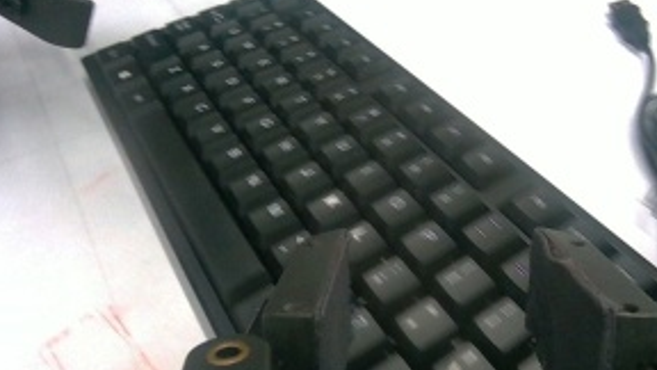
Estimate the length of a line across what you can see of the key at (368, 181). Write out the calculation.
True size ≈ 1.4 cm
Edge pixels: (354, 191), (384, 170)
Apparent size = √((384 - 354)² + (191 - 170)²) = 37 px
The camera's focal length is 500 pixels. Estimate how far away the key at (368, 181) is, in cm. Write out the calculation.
Depth = focal length · true size / apparent size = 500 · 1.4 / 37 = 18.9 cm
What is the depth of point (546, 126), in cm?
23.5
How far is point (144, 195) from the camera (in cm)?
21.5
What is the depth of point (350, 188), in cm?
18.6
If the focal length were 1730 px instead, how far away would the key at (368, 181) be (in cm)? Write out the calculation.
Depth = focal length · true size / apparent size = 1730 · 1.4 / 37 = 65.5 cm
